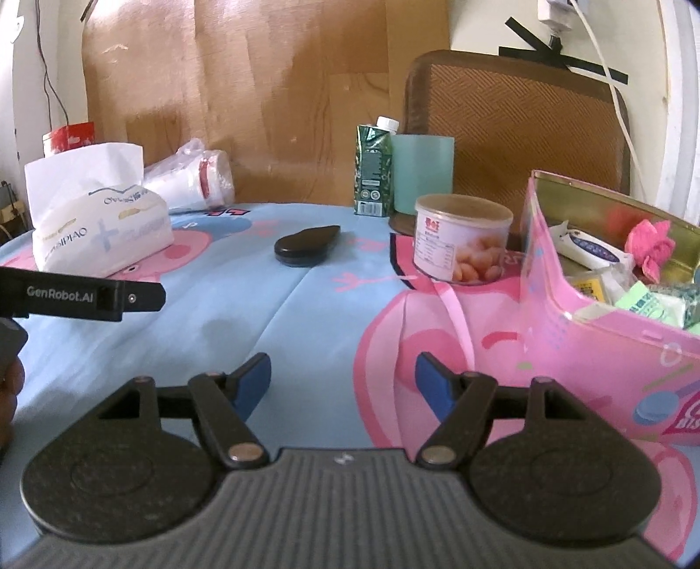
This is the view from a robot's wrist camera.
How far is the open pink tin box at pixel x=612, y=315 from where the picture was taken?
Maybe 85 mm.
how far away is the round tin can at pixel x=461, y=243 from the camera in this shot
The depth is 212 mm.
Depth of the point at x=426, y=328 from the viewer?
It's 173 mm away.
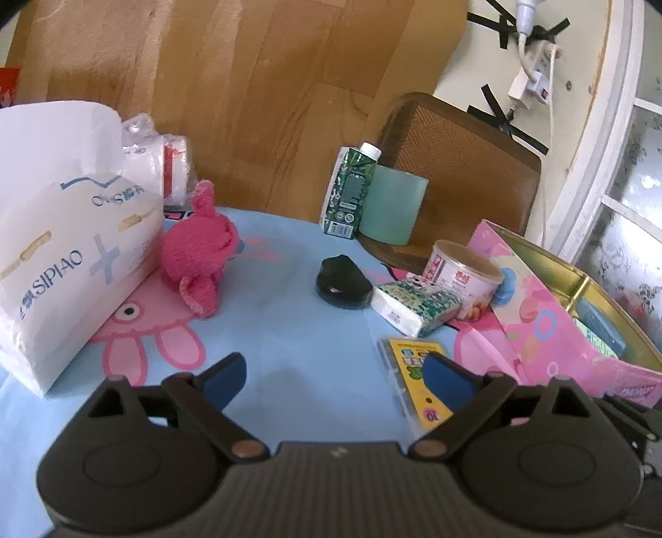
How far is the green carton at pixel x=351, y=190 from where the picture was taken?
Maybe 387 mm.
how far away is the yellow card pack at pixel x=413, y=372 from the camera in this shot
The depth is 197 mm.
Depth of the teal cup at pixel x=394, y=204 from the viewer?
It's 395 mm away.
